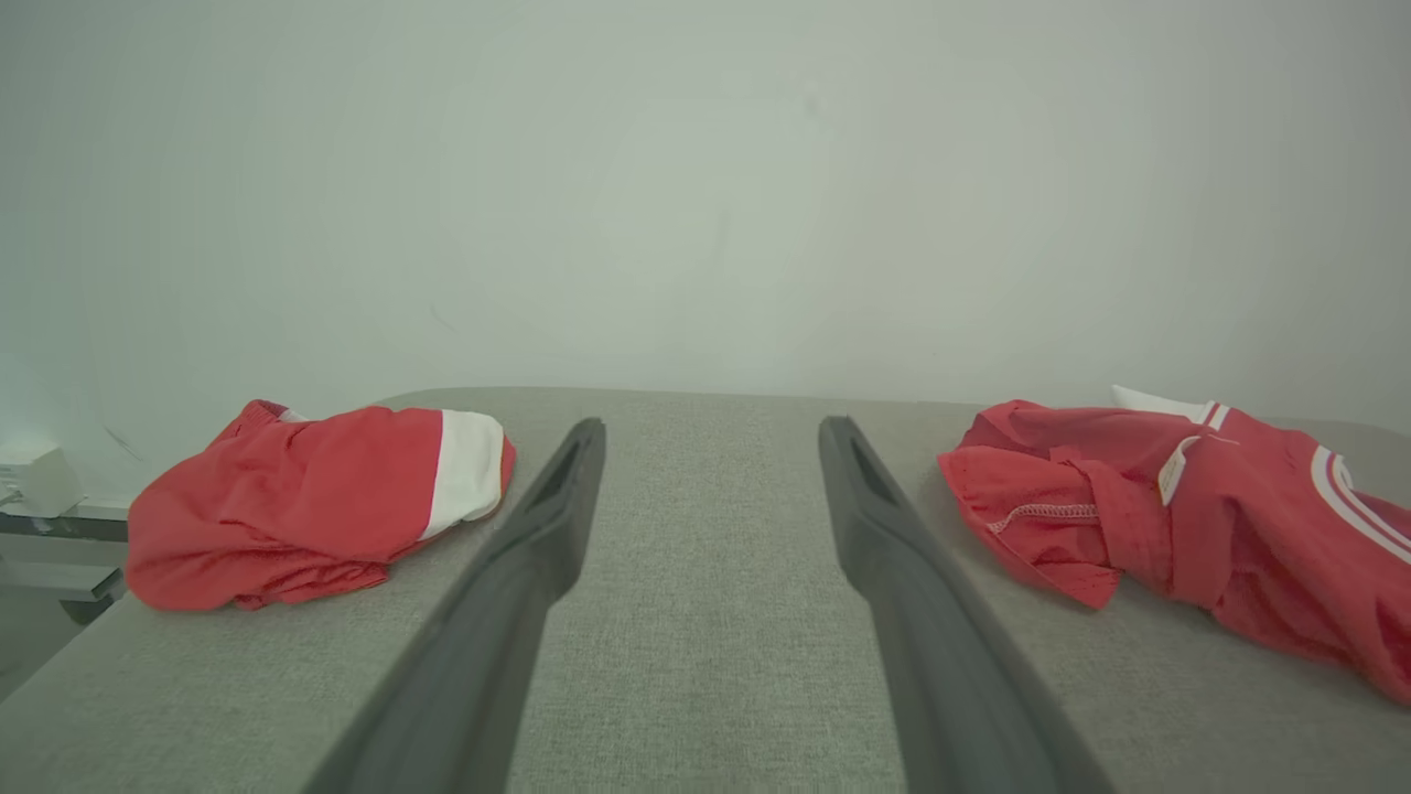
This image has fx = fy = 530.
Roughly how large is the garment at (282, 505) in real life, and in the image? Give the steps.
Physical size ≈ 19.5 cm
Endpoints: (132, 505), (497, 505)
Size in pixels = 497 − 132 = 365 px
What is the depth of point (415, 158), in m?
0.534
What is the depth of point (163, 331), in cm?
59.9
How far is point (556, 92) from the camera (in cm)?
51.4
